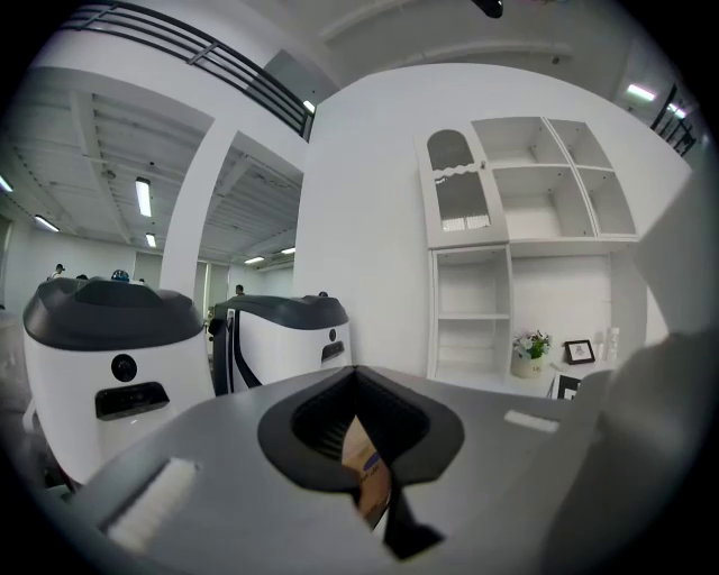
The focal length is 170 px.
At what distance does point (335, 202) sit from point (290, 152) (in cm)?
85.1

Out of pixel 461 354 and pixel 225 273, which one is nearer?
pixel 461 354

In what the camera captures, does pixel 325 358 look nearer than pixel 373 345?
Yes

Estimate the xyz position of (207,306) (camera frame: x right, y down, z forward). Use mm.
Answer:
(-5217, 729, 4813)

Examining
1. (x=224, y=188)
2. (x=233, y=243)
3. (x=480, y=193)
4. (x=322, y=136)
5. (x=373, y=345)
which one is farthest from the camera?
(x=233, y=243)

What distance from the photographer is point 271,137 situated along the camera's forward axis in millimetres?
1162

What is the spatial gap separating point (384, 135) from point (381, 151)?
0.562 ft

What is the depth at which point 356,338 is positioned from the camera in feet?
3.397

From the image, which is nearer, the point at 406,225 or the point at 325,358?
the point at 325,358

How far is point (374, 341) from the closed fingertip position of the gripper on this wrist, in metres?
0.911

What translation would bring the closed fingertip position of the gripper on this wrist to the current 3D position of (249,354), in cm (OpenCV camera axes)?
(-40.1, 20.4, 43.6)

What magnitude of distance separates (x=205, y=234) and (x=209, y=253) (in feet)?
5.086

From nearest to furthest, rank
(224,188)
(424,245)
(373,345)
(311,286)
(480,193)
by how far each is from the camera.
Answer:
(480,193) < (424,245) < (373,345) < (311,286) < (224,188)

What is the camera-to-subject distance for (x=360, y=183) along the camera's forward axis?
112.0cm

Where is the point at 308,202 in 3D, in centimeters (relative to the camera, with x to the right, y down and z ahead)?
(-43.3, -75.6, 142.8)

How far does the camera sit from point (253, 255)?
4815 millimetres

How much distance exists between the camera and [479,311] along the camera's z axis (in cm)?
69.7

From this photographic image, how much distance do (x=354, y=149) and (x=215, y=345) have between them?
5.450 ft

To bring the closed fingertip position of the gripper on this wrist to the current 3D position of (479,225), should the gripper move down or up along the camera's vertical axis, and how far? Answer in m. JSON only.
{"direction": "up", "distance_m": 0.271}

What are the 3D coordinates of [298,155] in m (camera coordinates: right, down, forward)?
(-0.596, -1.348, 1.454)

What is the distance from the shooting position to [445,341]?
0.760 m

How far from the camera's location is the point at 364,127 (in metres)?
1.158

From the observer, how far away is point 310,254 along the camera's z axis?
1.335 metres

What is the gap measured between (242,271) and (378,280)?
6512 mm

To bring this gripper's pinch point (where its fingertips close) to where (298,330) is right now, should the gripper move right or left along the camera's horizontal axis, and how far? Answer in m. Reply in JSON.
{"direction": "left", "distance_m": 0.211}

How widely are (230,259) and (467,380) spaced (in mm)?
6818

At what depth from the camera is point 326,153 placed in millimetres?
1382
